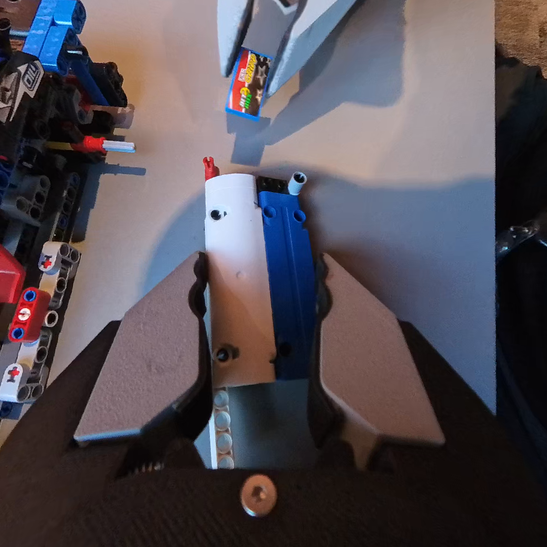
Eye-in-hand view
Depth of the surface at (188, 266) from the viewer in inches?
4.6
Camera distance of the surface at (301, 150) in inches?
6.8
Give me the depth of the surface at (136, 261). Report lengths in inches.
6.0
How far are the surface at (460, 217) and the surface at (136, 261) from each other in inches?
6.7
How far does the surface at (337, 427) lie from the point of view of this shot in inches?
2.7
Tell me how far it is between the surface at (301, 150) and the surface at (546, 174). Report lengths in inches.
6.4
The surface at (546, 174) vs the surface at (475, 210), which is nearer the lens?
surface at (475, 210)
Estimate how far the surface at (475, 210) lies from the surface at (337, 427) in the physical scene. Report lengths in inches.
5.9
